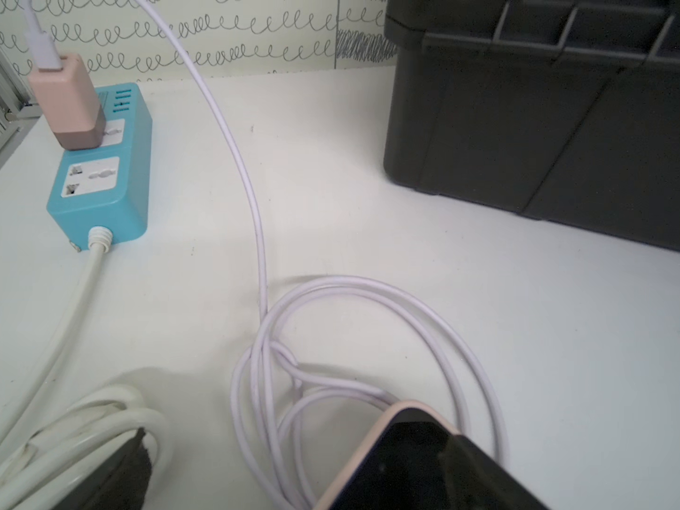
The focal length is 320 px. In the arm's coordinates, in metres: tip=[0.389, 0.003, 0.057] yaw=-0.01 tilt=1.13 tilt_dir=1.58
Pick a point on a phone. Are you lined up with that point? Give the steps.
Phone: at (420, 500)
Spot straight below the gripper: (303, 476)
Error right in the image ≈ 0.039 m
Error up in the image ≈ -0.010 m
Image right, in the arm's axes = (cos(yaw), sin(yaw)) = (cos(-0.01), sin(-0.01)) = (1.000, -0.010)
Image up, in the arm's axes = (-sin(yaw), cos(yaw)) = (0.010, 1.000)
Move = error right * image right + error up * image up = 0.039 * (1.000, -0.010) + (-0.010) * (0.010, 1.000) = (0.039, -0.010) m
Target = tip + move = (0.389, 0.003) + (0.039, -0.010) = (0.428, -0.007) m
Length of the move = sqrt(0.039^2 + (-0.010)^2) = 0.040 m
Lined up (within 0.02 m)? 0.040 >= 0.02, so no
